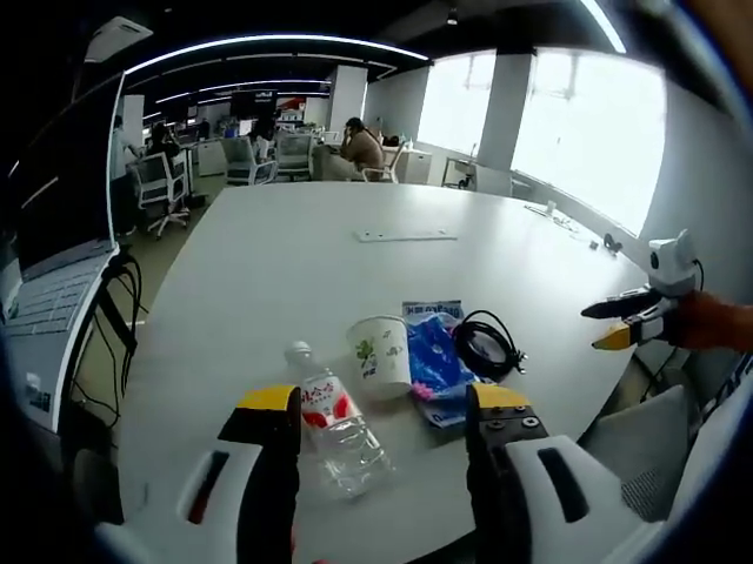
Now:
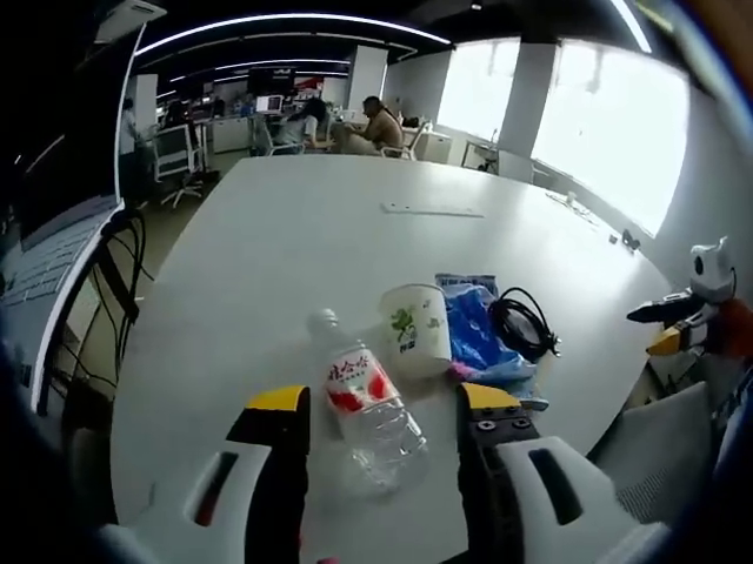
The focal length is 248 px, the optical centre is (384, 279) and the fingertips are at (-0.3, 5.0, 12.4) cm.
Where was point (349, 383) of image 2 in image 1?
[318, 405]
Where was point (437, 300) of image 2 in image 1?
[396, 330]
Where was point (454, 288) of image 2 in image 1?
[417, 316]
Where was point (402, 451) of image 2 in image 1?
[362, 462]
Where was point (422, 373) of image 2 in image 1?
[384, 395]
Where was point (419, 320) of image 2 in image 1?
[379, 349]
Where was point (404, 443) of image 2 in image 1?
[363, 455]
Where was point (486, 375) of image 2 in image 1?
[444, 395]
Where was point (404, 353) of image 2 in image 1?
[366, 378]
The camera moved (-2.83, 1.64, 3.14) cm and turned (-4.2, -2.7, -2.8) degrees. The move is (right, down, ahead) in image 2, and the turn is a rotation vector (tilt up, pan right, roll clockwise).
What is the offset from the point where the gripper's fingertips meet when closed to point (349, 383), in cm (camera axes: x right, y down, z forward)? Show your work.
Same point in image 1: (318, 405)
Lens distortion: too large to triangulate
Depth by eye ≈ 16.8 cm
Right of the camera ≈ -2.5 cm
Down from the camera ≈ 7.5 cm
From the fingertips = (right, down, depth) - fingertips = (-2.5, 7.5, 16.8) - (-0.3, 5.0, 12.4) = (-2.2, 2.5, 4.4) cm
Between the fingers? no
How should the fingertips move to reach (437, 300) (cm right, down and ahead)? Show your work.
Same point in image 1: (396, 330)
Lens distortion: small
With the camera's turn undone = (396, 330) rotated by (4.2, 2.7, 2.8) degrees = (405, 312)
Disparity in x = 405 - 437 = -32 px
Pixels from centre = 405 - 384 = 21 px
Depth = (focal length × move right - pixels from centre × move ahead) / disparity = (248 × (-2.83) - 21 × 3.14) / (-32) = (-701.84 - 65.94) / (-32) = -767.78 / (-32) = 24.0 cm
Right of the camera = (x - centre x) × depth / focal length = (437 - 384) × 24.0 / 248 = 5.1 cm
Down from the camera = (y - centre y) × depth / focal length = (300 - 279) × 24.0 / 248 = 2.0 cm
From the fingertips = (right, down, depth) - fingertips = (5.1, 2.0, 24.0) - (-0.3, 5.0, 12.4) = (5.4, -3.0, 11.6) cm
Between the fingers? no
